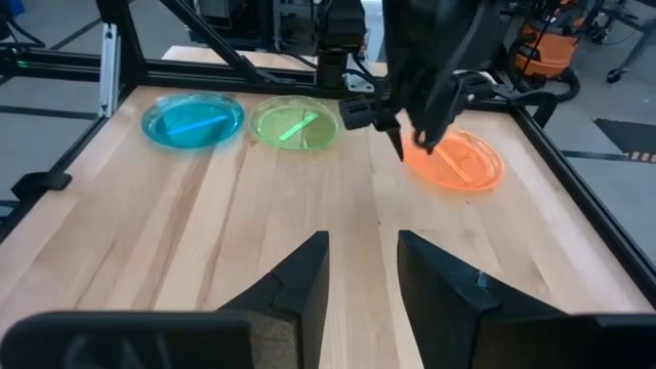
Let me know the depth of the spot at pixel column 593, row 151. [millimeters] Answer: 2123 millimeters
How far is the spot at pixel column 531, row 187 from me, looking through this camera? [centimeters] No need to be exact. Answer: 50 centimeters
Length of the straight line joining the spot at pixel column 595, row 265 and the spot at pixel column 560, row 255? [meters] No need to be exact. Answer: 0.04 meters
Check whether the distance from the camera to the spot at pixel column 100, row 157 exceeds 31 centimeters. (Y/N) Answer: Y
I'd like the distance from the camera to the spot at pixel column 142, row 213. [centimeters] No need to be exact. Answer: 40 centimeters
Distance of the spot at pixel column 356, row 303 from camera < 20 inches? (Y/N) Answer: Y
